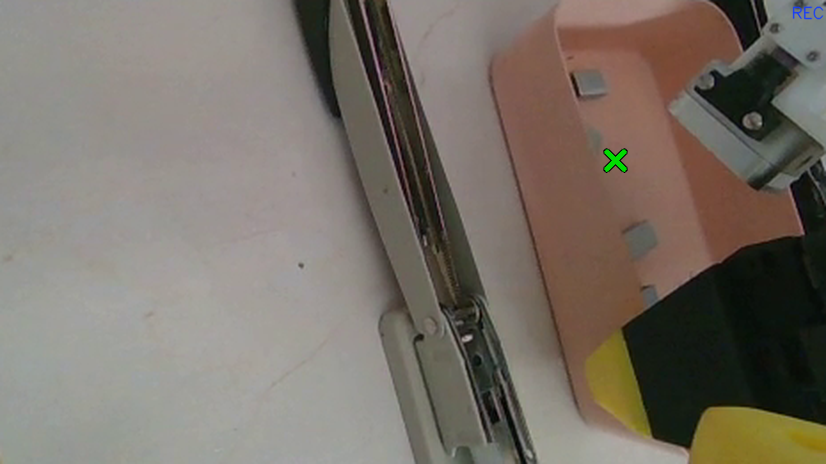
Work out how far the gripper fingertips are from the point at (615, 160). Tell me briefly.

The point at (615, 160) lies roughly 27.3 centimeters from the fingertips.

